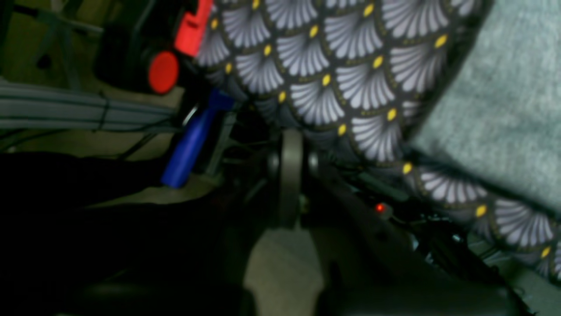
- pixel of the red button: <162, 71>
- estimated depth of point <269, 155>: 10.0 cm
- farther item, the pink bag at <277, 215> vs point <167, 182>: no pink bag visible
